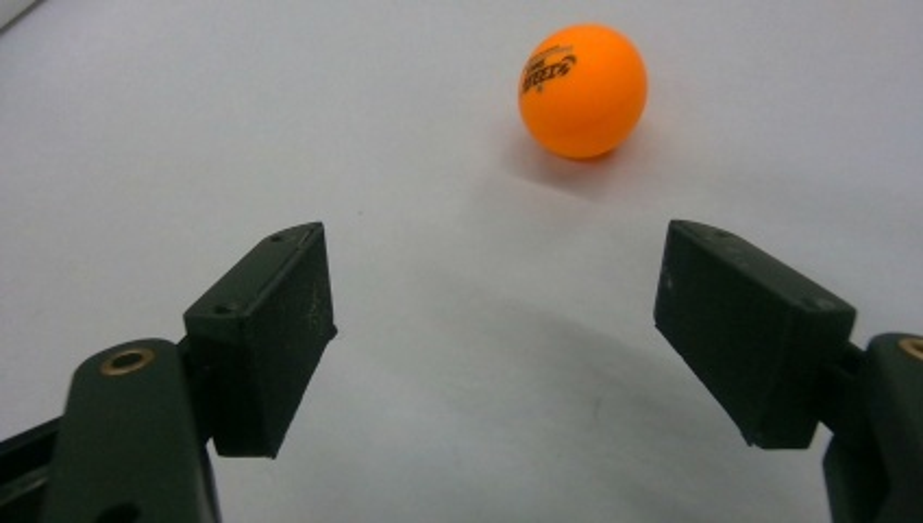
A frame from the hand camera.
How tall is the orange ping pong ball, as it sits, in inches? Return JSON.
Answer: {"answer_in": 1.5}
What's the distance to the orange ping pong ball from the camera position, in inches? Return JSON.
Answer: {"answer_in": 5.2}
